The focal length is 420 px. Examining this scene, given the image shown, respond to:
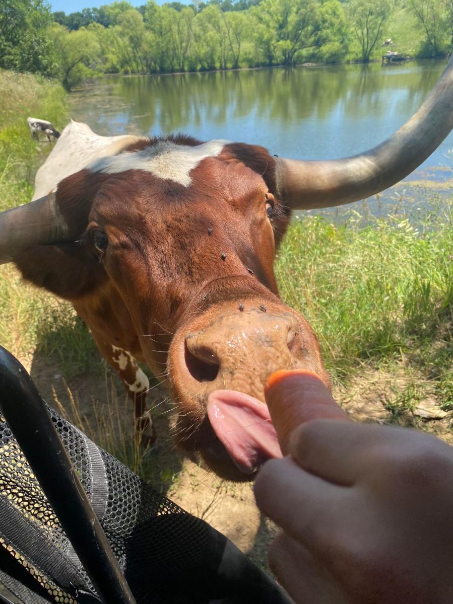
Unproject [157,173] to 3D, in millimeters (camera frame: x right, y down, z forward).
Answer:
(-440, -817, 2672)

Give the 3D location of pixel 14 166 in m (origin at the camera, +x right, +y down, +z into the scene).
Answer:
(-6.13, -3.92, 12.14)

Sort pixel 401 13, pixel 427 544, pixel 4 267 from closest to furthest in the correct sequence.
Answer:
pixel 427 544 < pixel 4 267 < pixel 401 13

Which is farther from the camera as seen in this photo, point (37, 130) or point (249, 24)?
point (249, 24)

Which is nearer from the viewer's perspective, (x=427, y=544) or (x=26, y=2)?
(x=427, y=544)

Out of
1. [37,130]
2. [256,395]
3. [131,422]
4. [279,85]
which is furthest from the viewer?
[279,85]

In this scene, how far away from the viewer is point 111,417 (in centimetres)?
388

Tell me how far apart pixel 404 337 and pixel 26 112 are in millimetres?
21181

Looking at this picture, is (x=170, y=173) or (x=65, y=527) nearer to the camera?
(x=65, y=527)

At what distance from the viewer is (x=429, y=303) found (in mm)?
4508

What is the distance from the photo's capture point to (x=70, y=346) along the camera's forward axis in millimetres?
5230

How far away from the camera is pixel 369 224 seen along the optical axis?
8773 mm

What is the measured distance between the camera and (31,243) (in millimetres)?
3260

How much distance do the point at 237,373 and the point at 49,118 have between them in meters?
23.2

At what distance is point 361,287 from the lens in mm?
4977

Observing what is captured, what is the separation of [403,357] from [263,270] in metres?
2.42

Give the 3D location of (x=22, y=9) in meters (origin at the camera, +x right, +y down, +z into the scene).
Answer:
(-16.97, -24.42, 34.94)

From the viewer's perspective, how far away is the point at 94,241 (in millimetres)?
2795

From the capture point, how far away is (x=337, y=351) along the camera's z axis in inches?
166

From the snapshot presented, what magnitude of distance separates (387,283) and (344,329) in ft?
3.72

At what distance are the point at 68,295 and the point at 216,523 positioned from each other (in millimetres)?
2171

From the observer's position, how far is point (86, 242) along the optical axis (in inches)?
118

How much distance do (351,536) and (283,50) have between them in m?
57.9
